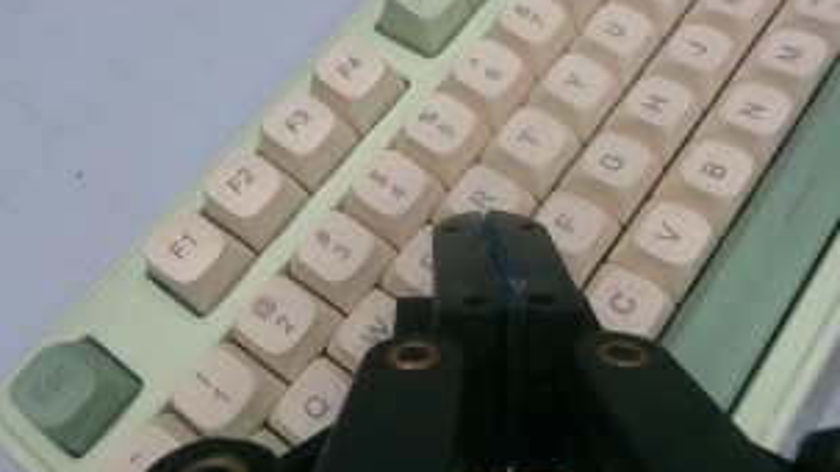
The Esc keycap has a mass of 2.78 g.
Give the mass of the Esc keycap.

2.78 g

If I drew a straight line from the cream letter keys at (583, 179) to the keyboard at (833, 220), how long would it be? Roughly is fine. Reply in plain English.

About 0.05 m apart.

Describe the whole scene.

A keyboard with a pale green case and mostly cream keys lies at an angle on a light bluish-grey surface. The Esc key and the long bar along one side are a darker green. A black gripper with its jaws together reaches in from the bottom, covering some of the keys.

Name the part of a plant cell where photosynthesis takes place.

The chloroplast

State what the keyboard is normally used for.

It is used for typing text and commands into a computer.

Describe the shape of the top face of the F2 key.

A square with rounded corners

